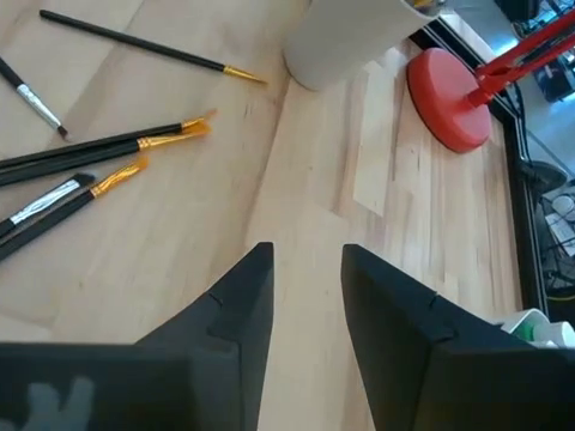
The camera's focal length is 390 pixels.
After rotating the picture half a turn, is the silver ferrule @ (34, 101) on the left or right of the gold ferrule @ (134, 168)?
=> right
If one person said the gold ferrule @ (134, 168) is left of the silver ferrule @ (34, 101) and another said the silver ferrule @ (34, 101) is left of the gold ferrule @ (134, 168), which claim would be wrong, the second claim or the first claim?
=> the first claim
